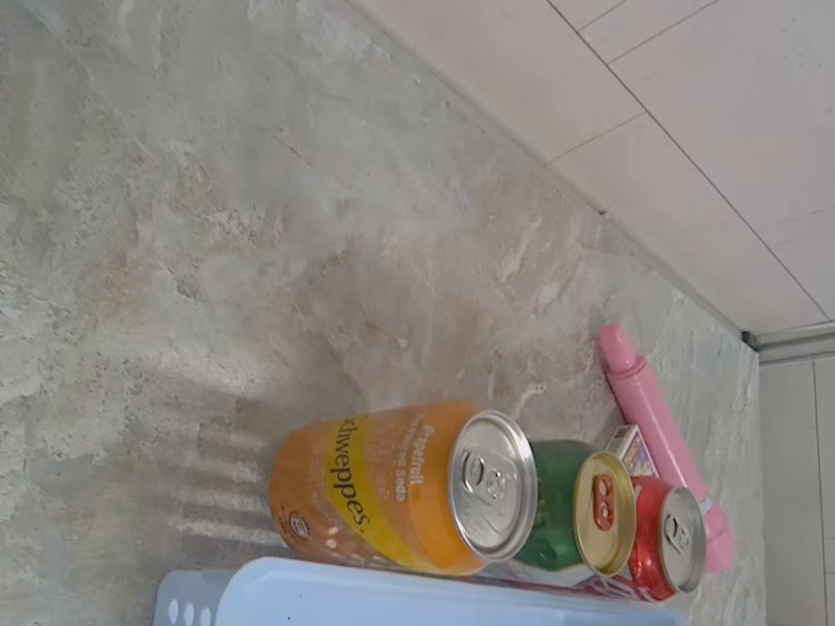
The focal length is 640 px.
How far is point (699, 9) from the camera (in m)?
0.379
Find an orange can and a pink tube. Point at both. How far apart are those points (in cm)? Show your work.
Orange can: at (403, 486), depth ≈ 23.5 cm
Pink tube: at (626, 367), depth ≈ 50.7 cm
Offset in the image plane ≈ 20.5 cm
Depth offset = 50.7 - 23.5 = 27.2 cm
Total distance = sqrt(offset in the image plane^2 + depth offset^2) = sqrt(20.5^2 + 27.2^2) = 34.1 cm
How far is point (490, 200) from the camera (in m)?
0.445
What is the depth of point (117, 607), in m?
0.258
